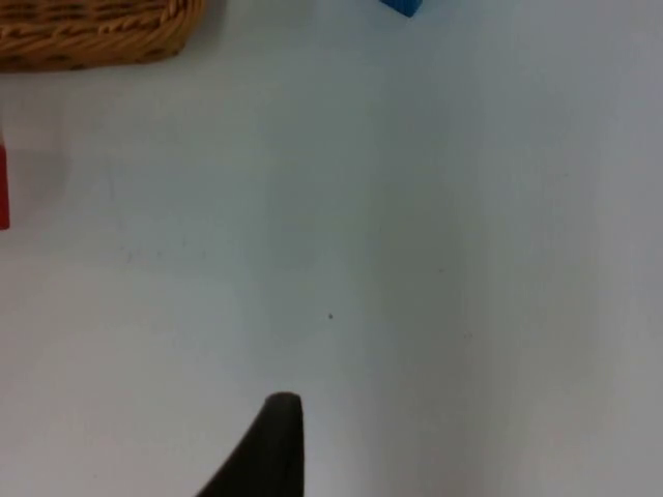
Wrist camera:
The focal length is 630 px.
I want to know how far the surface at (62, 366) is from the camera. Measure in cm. Estimated at 33.5 centimeters.
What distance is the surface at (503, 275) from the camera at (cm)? 33.6 centimeters or so.
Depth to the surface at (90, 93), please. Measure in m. I'd say 0.362 meters.
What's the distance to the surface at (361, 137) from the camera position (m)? I'd say 0.353 meters.
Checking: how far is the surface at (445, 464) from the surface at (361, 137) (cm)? Roughly 18.0 centimeters in a straight line.
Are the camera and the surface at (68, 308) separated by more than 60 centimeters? nope
